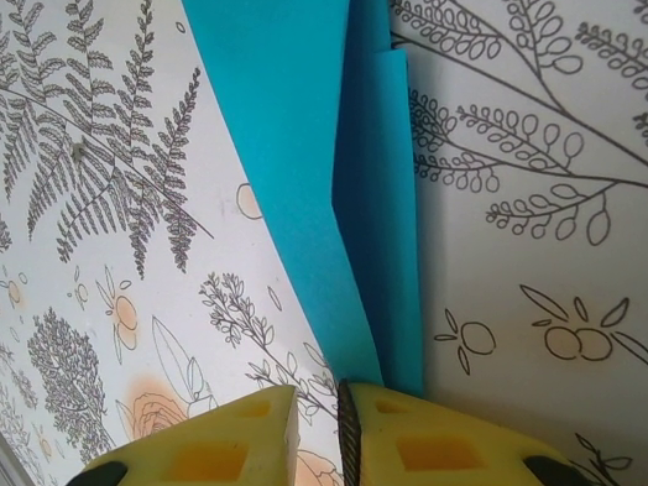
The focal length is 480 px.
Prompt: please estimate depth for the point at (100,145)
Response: 13.1 cm or so.

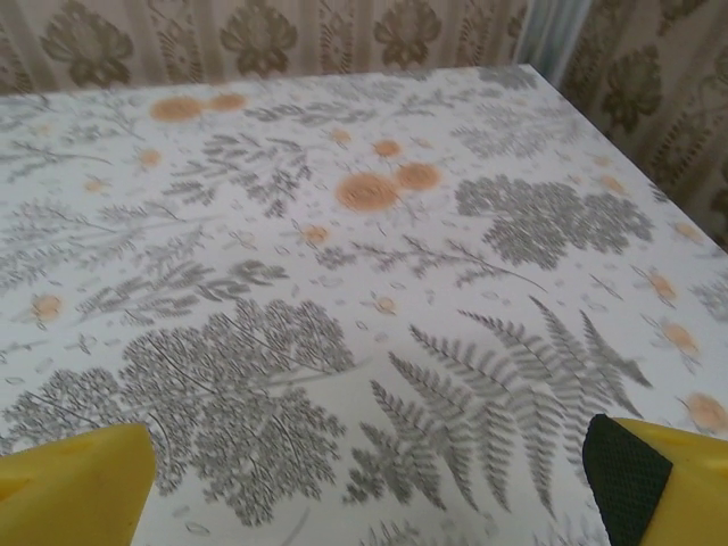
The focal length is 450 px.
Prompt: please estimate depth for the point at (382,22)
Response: 41.0 cm or so.

